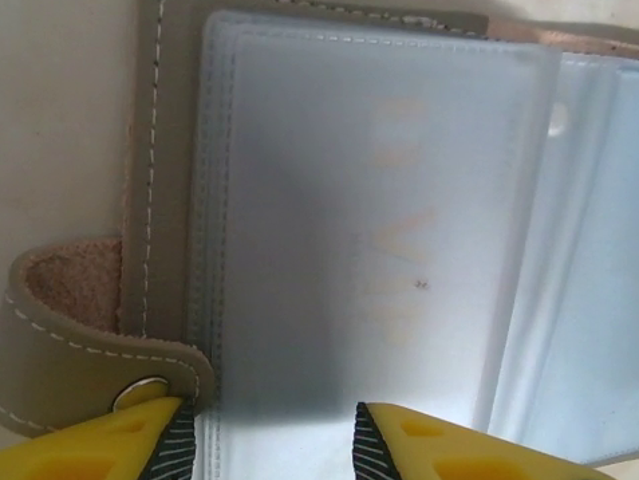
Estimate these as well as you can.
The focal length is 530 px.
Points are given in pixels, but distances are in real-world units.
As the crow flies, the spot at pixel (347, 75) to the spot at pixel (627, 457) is one hundred forty millimetres.
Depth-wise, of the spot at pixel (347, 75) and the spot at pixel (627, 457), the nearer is the spot at pixel (347, 75).
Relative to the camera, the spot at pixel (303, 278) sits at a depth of ninety-three millimetres.
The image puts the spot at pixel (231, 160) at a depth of eighty-four millimetres.
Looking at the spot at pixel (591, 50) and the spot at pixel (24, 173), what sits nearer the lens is the spot at pixel (24, 173).
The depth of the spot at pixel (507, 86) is one hundred two millimetres.
